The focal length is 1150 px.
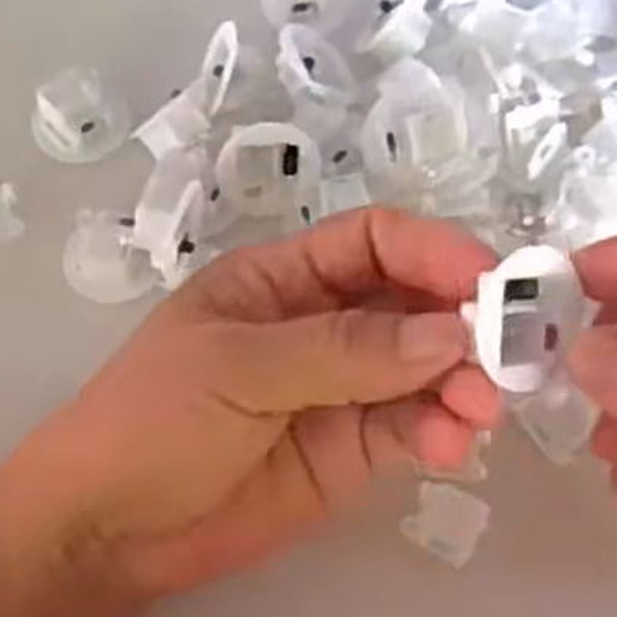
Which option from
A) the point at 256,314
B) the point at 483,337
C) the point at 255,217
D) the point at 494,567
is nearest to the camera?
the point at 483,337

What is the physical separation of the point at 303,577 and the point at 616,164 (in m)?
0.165

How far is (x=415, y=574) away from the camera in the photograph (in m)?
0.327

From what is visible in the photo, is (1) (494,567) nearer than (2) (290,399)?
No

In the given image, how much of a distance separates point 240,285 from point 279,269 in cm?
1.1

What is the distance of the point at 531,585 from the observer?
0.324m

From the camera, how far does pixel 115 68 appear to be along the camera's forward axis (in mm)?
418

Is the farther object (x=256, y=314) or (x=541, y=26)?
(x=541, y=26)

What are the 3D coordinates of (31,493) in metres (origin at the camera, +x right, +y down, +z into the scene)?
(-0.069, 0.046, 0.280)

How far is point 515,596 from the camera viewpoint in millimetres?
324

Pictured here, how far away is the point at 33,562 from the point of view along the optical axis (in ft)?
0.905

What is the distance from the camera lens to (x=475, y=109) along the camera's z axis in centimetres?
38.4

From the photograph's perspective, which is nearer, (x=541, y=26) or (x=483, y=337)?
(x=483, y=337)

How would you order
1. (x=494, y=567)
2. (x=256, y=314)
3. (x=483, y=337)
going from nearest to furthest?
1. (x=483, y=337)
2. (x=256, y=314)
3. (x=494, y=567)

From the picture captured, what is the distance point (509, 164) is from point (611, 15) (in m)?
0.077

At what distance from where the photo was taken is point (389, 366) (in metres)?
0.273

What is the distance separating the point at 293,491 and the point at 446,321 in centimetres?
6.4

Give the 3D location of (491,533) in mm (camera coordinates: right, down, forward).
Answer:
(52, 65, 329)

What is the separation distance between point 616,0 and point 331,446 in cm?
21.4

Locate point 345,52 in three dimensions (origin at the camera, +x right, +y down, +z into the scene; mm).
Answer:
(12, -88, 410)

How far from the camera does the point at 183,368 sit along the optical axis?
27.5 cm

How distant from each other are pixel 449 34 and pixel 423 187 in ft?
0.205

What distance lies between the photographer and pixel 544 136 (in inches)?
15.01
